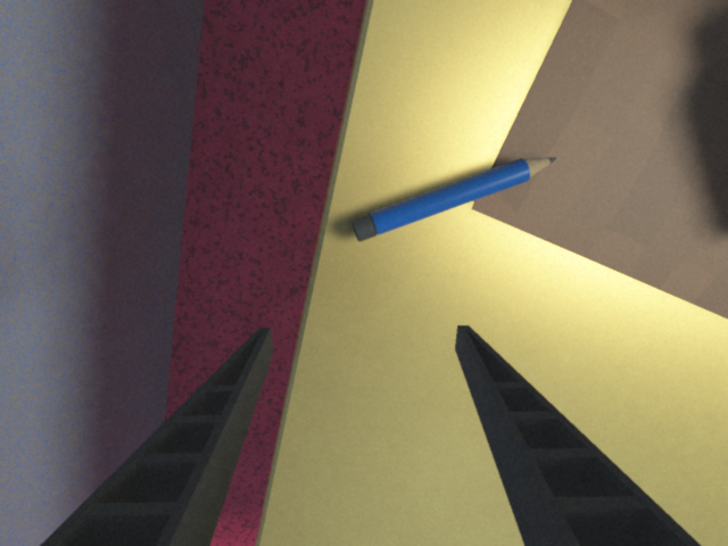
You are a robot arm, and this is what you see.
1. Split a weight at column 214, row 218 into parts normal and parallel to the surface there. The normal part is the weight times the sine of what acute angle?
about 90°
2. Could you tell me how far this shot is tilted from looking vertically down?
about 19°
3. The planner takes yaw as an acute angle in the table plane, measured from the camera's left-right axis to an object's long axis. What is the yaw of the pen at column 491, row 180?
about 19°
